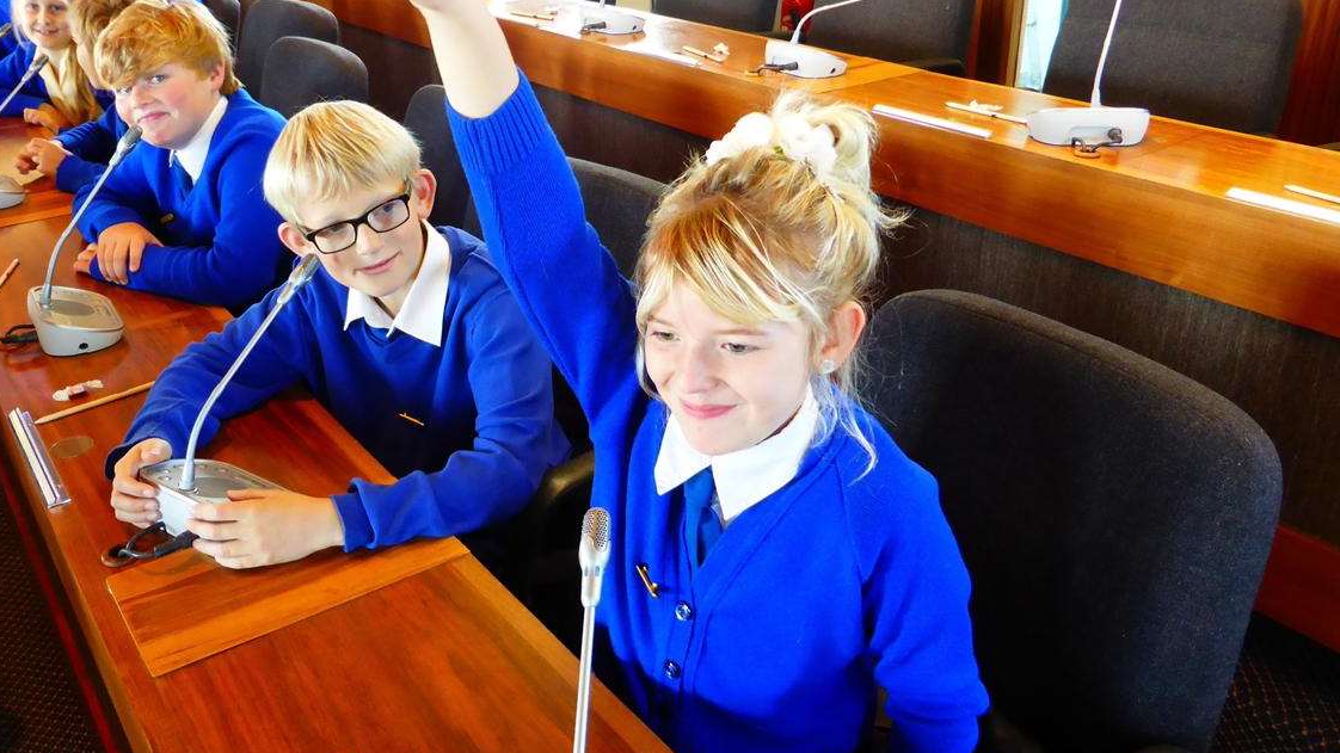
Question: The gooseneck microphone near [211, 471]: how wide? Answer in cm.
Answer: 10

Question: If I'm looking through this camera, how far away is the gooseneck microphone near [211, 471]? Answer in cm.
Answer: 162

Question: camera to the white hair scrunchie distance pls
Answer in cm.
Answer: 137

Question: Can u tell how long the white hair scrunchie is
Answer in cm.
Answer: 11

